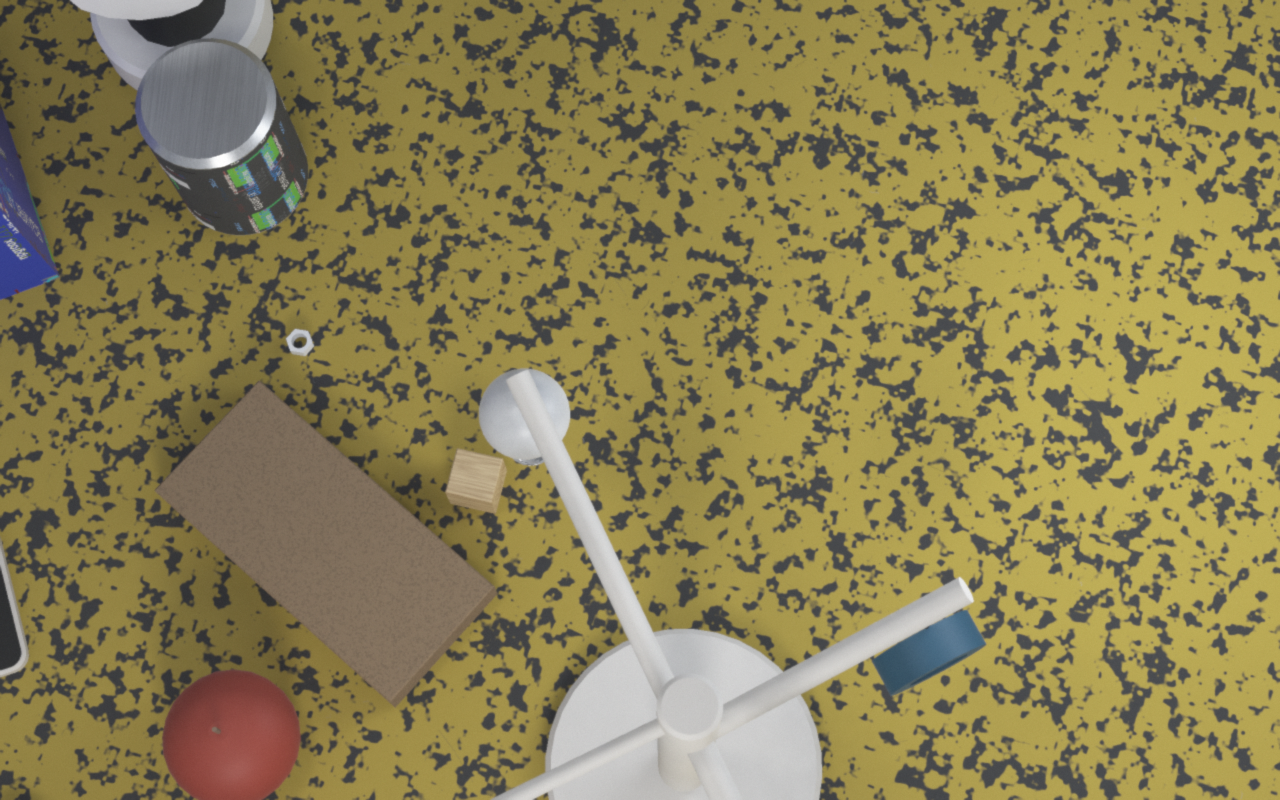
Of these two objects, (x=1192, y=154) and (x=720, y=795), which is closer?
(x=720, y=795)

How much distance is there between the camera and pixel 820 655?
36.34 inches

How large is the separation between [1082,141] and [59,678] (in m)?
0.644

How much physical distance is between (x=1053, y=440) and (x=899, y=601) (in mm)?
125

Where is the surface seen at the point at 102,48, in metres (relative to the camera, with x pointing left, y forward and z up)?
(0.305, 1.168, 0.200)

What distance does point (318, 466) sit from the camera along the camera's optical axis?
43.67 inches

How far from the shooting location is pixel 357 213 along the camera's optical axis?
3.849ft

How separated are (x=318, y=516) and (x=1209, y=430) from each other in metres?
0.490

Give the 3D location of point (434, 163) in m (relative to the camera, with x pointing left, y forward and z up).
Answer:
(0.118, 1.181, 0.136)

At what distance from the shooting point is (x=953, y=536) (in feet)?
3.676

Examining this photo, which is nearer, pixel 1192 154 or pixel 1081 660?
pixel 1081 660

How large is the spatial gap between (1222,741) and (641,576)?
0.321 metres

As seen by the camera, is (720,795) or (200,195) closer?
(720,795)

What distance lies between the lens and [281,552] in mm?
1097

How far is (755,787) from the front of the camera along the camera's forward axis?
1.072 metres

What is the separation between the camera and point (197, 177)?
1080mm

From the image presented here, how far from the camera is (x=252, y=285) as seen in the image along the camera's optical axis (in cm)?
116.3
